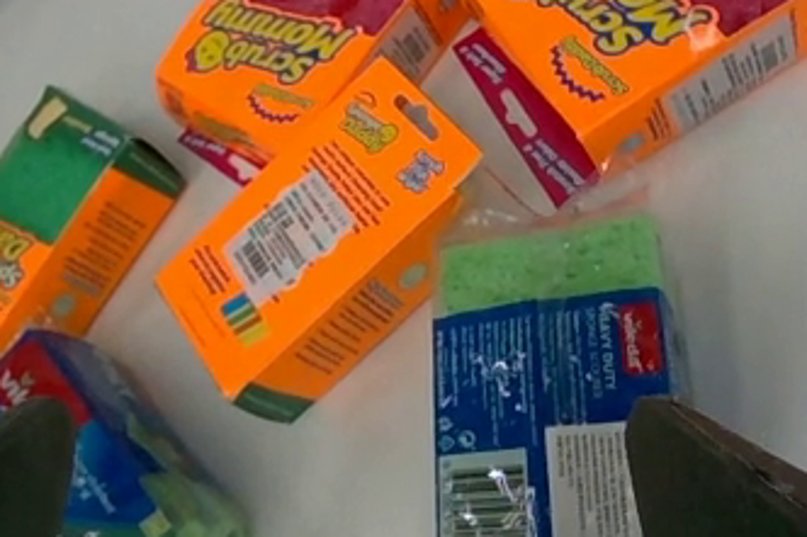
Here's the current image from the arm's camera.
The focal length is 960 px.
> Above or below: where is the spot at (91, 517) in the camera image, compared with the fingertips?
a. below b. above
a
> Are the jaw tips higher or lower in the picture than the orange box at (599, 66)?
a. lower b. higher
a
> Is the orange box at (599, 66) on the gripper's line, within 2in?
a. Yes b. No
b
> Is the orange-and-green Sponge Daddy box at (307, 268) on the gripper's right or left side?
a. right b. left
b
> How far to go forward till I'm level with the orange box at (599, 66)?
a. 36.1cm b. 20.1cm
b
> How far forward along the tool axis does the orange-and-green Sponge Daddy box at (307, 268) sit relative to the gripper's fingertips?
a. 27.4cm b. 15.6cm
b
